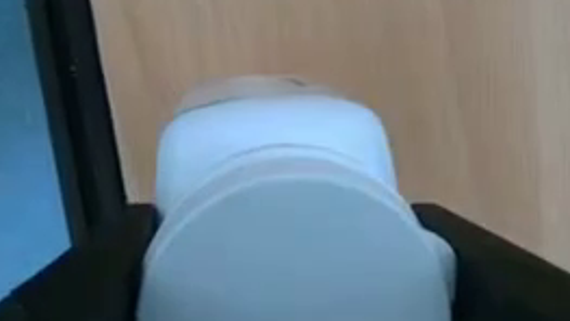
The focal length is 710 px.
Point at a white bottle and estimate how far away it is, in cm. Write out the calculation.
Pixel: (295, 300)
Edges: (147, 260), (450, 300)
Size in the image = √((450 − 147)² + (300 − 260)²) = 306 px
Real size ≈ 3.7 cm
Depth = focal length × real size ÷ size in the image = 710 × 3.7 ÷ 306 = 8.6 cm
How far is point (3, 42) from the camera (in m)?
1.014
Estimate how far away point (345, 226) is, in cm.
8.4
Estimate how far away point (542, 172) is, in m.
0.190
